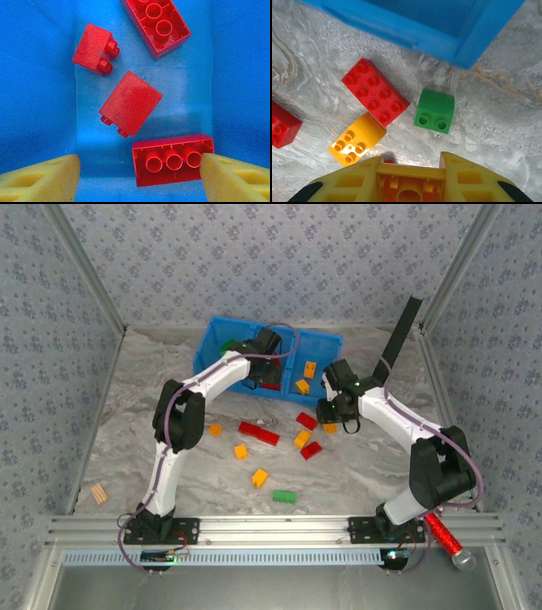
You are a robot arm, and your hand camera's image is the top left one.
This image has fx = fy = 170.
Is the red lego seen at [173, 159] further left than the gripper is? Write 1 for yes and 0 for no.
0

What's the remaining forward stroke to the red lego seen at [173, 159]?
roughly 2.8 cm

